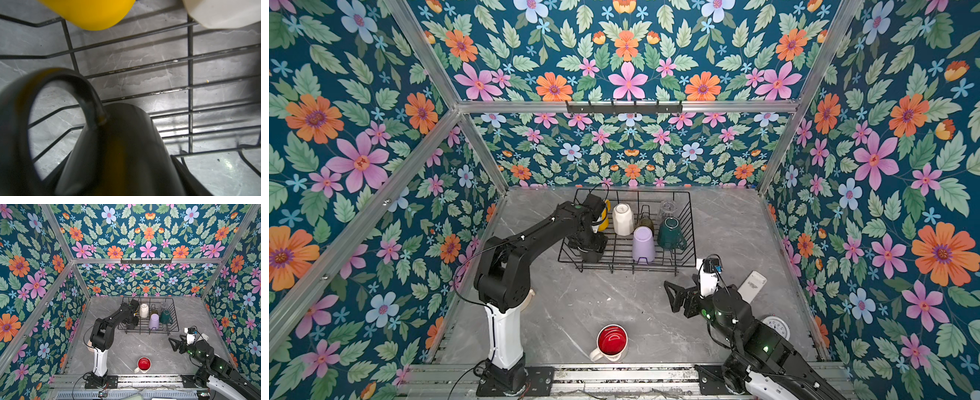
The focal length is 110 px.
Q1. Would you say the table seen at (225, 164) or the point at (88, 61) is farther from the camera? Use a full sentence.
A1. For the table seen at (225, 164) versus the point at (88, 61), the deeper object is the table seen at (225, 164).

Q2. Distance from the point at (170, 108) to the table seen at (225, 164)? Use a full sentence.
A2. distance from the table seen at (225, 164) to the point at (170, 108) is roughly 0.120 meters

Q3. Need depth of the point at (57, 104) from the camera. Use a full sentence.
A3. The z-distance from the camera to the point at (57, 104) is 0.136 meters.

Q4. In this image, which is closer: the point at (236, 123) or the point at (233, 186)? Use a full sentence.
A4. Depth-wise, of the point at (236, 123) and the point at (233, 186), the nearer is the point at (236, 123).

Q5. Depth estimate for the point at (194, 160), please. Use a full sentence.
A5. From the lens, the point at (194, 160) is about 0.166 meters away.

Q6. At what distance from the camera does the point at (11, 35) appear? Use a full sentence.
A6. The distance from the camera to the point at (11, 35) is 0.113 meters.

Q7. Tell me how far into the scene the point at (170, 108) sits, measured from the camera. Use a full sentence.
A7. The depth of the point at (170, 108) is 0.141 meters.

